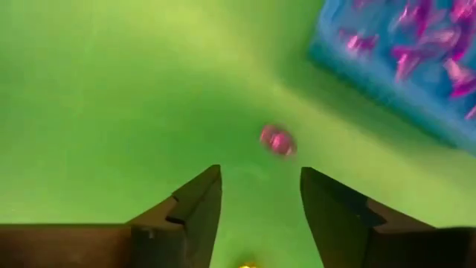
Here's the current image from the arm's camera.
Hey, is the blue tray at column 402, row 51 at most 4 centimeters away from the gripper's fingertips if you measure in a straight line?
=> No.
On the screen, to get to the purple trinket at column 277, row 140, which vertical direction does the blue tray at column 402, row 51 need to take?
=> down
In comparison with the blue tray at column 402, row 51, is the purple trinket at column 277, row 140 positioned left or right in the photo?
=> left
